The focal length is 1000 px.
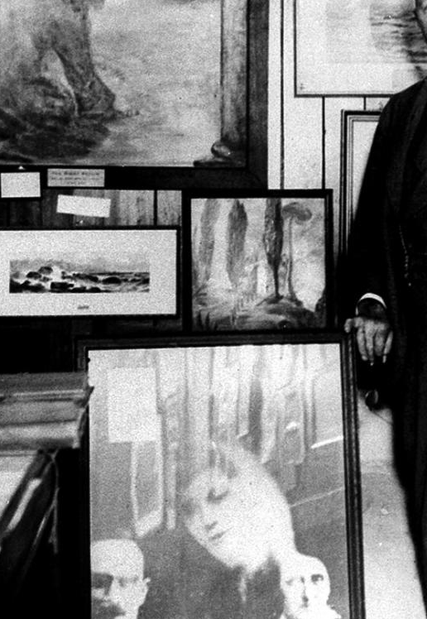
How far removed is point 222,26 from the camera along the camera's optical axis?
106 inches

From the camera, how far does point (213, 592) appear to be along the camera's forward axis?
8.64 feet

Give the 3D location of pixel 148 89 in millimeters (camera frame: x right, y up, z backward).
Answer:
(-178, 601, -2705)

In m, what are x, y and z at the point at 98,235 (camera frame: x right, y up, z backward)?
(-0.32, 0.21, -2.76)

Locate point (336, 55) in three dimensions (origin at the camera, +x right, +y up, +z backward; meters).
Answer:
(0.34, 0.71, -2.74)

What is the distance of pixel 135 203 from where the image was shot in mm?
2768

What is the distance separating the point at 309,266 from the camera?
279cm

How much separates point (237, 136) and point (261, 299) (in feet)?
1.50

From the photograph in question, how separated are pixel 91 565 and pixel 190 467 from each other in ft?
1.14

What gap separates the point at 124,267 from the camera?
2.77 metres

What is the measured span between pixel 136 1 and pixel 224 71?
0.31 meters

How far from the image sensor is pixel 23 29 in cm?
267

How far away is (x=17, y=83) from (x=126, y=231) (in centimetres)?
49

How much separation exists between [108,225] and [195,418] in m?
0.58

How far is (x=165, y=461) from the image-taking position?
8.75 ft

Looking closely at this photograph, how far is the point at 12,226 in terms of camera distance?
276 centimetres

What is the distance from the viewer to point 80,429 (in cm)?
216

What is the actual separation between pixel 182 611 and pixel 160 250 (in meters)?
0.95
